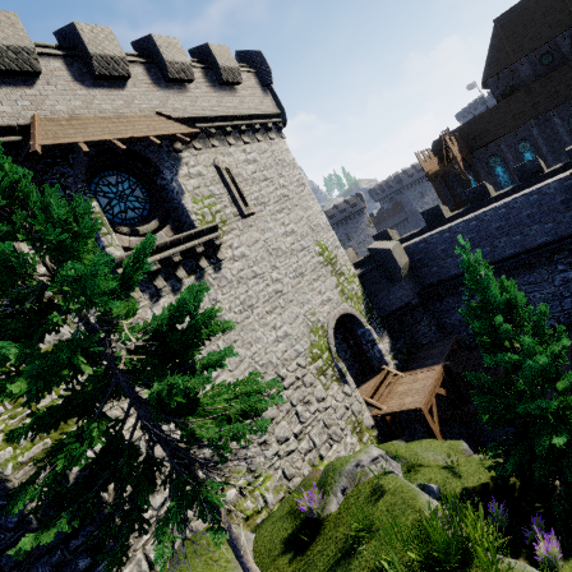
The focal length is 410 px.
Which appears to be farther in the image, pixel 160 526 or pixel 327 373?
pixel 327 373

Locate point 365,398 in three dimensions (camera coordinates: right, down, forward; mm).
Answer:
(3521, 4772, 18167)

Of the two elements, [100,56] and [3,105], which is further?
[100,56]

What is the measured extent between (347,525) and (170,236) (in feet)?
33.0

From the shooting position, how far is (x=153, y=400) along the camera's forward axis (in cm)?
723

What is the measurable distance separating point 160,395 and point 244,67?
1749cm

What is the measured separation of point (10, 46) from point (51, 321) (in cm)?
874

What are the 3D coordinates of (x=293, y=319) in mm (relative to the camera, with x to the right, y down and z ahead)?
(342, 1271, 16862)

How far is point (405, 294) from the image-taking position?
21.7m

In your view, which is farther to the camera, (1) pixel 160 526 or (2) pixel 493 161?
(2) pixel 493 161

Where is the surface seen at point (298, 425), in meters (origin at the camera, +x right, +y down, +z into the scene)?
(0.48, 4.71, 14.75)

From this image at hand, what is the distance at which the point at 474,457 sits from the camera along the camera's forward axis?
15.0m

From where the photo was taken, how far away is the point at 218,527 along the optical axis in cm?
684

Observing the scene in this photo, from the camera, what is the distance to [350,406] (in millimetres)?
17060

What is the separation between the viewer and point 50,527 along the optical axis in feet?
23.4

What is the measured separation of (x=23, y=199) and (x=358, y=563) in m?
9.29

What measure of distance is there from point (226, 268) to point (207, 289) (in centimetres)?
688

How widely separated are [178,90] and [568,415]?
17.0 metres

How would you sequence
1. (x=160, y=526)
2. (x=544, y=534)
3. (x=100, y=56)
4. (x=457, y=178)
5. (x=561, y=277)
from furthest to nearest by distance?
1. (x=457, y=178)
2. (x=561, y=277)
3. (x=100, y=56)
4. (x=544, y=534)
5. (x=160, y=526)

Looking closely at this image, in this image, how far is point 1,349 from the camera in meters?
6.21

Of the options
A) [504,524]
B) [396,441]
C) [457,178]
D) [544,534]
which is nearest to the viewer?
[544,534]

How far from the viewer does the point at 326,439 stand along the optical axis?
1523 cm

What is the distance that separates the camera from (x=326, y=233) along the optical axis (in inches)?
805
